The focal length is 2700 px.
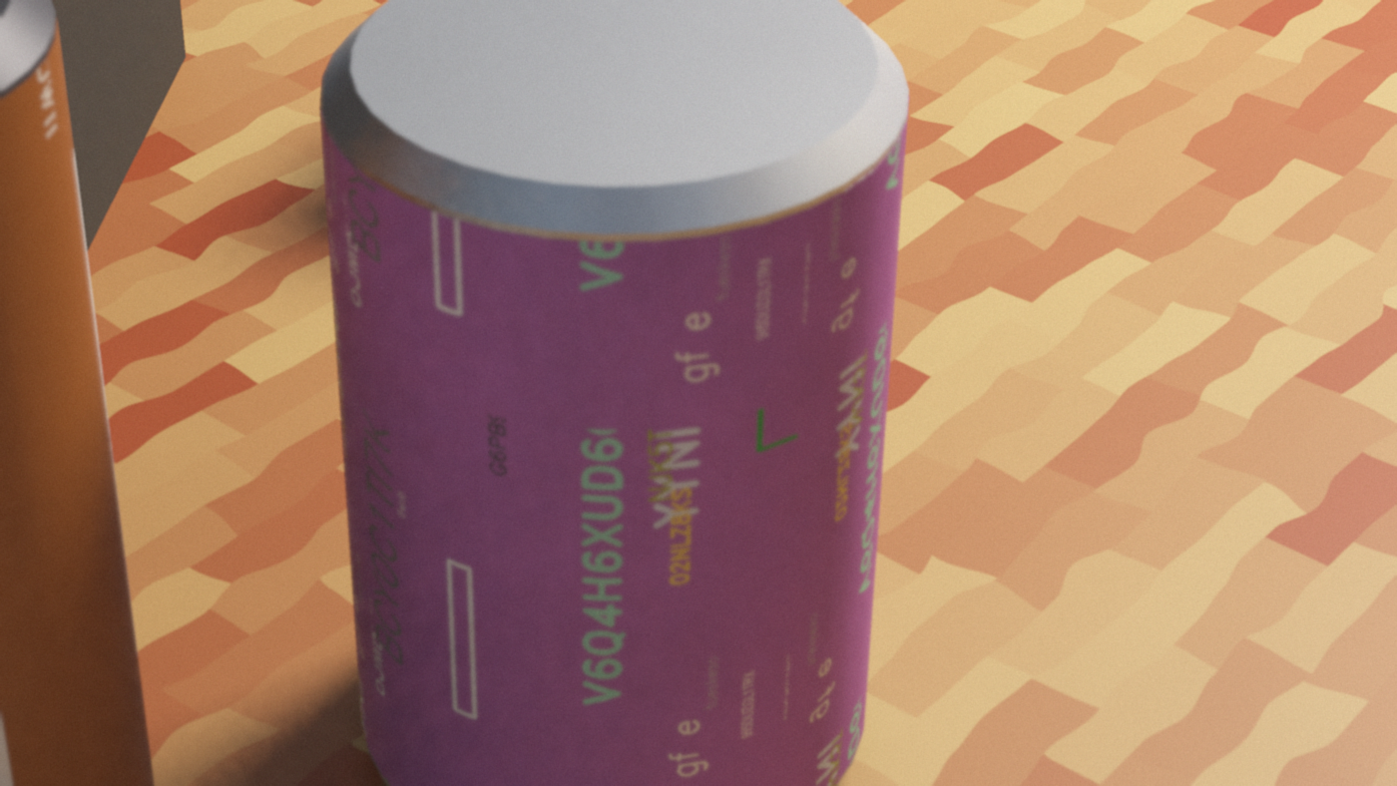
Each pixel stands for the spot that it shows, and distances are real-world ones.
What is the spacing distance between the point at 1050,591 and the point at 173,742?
13.8cm

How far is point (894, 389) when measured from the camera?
1.555 feet

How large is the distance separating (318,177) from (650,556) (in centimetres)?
21.6

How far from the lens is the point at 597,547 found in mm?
335

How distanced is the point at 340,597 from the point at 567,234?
130mm

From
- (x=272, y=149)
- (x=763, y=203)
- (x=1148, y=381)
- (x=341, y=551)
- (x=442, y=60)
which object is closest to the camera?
(x=763, y=203)

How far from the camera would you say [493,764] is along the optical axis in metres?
0.360

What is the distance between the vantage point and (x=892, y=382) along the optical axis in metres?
0.476

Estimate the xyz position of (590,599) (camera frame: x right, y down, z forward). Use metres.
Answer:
(-0.014, 0.026, 0.340)

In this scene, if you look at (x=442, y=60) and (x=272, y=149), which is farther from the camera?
(x=272, y=149)

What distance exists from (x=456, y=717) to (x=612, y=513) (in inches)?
1.75

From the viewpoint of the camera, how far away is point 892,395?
472mm

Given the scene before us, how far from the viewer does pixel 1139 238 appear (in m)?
0.518

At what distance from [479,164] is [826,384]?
0.053m

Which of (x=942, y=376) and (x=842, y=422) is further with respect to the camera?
(x=942, y=376)

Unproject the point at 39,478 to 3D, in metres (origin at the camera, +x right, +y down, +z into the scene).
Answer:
(-0.076, 0.010, 0.311)

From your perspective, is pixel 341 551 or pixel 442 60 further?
pixel 341 551

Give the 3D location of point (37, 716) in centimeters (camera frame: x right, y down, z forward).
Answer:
(-8.0, 3.9, 32.6)

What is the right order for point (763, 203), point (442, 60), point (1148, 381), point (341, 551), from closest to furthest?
point (763, 203) → point (442, 60) → point (341, 551) → point (1148, 381)

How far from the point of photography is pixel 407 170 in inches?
12.52

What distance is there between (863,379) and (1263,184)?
0.217 m

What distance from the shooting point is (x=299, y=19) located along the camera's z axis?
588 millimetres

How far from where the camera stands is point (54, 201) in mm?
301
